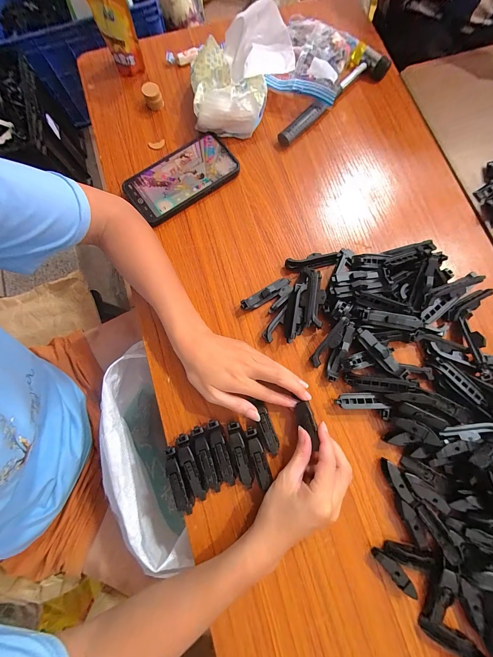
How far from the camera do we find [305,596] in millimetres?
278

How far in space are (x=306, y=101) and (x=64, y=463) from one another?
684 mm

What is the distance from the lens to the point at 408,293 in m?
0.318

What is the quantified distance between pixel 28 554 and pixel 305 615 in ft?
1.501

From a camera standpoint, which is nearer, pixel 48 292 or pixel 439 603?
pixel 439 603

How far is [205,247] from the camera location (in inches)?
14.27

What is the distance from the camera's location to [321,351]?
1.040 feet

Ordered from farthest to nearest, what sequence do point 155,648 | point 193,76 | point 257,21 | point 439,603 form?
point 193,76 > point 257,21 > point 439,603 > point 155,648

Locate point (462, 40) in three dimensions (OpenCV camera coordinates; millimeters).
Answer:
(452, -602, 531)

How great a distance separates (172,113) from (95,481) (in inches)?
26.09

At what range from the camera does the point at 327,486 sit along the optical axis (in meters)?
0.243

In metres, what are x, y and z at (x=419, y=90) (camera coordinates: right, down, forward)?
(0.293, -0.403, 0.430)

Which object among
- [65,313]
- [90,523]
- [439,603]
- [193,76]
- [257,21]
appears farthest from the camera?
[65,313]

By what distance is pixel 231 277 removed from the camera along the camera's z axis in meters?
0.352

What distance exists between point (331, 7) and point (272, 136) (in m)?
0.320

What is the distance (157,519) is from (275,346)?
311 mm

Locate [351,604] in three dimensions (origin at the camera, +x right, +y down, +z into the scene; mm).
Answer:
(115, 301, 276)

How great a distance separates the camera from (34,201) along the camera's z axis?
0.767ft

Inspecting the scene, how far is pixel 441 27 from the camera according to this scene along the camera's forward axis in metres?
0.513

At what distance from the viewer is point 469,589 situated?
0.866 ft

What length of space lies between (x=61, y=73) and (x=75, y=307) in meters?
1.092

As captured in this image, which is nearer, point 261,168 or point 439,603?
point 439,603

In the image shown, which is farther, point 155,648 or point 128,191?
point 128,191
